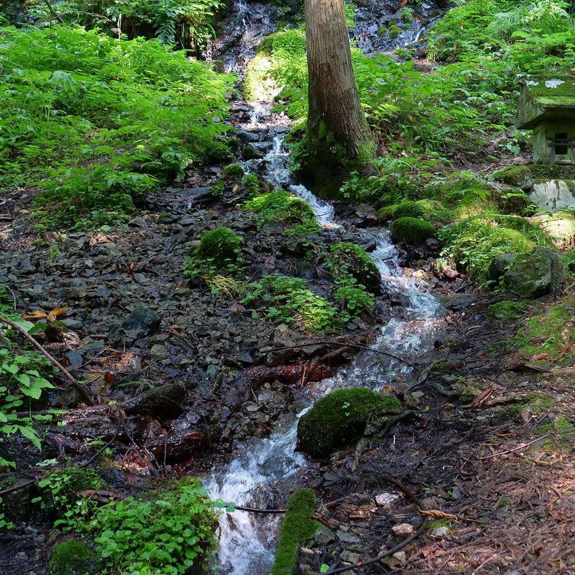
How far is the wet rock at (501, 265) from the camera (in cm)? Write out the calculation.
Endpoints: (507, 253), (489, 279)
Physical size ≈ 34.4 cm
Size in the image = √((507 - 489)² + (279 - 253)²) = 32 px
Focal length ≈ 490 px
Distance from the camera = focal length · physical size / size in the image = 490 · 34.4 / 32 = 526.8 cm
